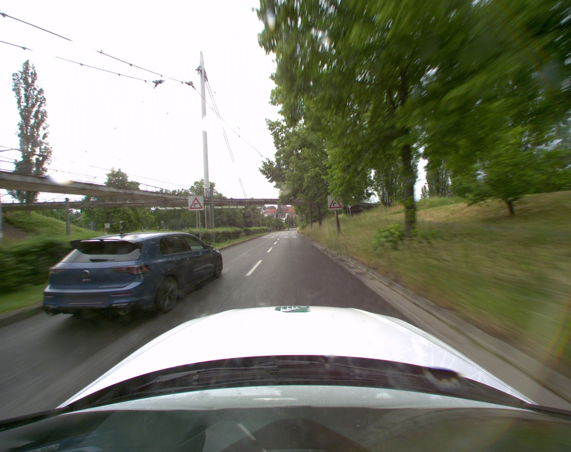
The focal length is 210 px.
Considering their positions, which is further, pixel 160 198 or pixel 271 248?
pixel 160 198

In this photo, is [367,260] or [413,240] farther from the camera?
[367,260]

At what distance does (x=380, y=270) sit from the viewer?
5.59 meters

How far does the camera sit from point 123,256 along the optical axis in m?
3.16

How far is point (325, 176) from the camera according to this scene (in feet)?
37.5

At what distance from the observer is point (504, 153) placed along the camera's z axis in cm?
977

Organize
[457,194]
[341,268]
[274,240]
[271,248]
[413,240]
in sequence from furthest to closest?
[457,194]
[274,240]
[271,248]
[341,268]
[413,240]

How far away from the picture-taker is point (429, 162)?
8.27 m

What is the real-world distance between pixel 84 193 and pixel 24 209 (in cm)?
2813

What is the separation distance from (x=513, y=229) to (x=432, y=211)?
15206mm

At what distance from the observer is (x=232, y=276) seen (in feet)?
21.9

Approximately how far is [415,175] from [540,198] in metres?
11.1

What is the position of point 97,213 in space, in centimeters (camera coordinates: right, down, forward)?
(-3929, -227, 4367)

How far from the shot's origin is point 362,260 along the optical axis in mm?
7046

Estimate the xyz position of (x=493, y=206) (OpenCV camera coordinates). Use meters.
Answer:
(13.11, -1.16, 13.75)

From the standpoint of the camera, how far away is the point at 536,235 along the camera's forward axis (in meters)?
4.42

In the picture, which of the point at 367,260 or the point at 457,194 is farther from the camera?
the point at 457,194

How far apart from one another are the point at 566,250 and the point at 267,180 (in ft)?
65.3

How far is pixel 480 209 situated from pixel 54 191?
1110 inches

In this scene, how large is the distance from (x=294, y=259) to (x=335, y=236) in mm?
5238

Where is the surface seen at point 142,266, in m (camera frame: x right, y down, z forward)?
(-2.33, 0.64, 3.37)

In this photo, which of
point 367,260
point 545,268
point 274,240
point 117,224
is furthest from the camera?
point 117,224

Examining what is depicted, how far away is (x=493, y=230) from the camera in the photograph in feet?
19.8
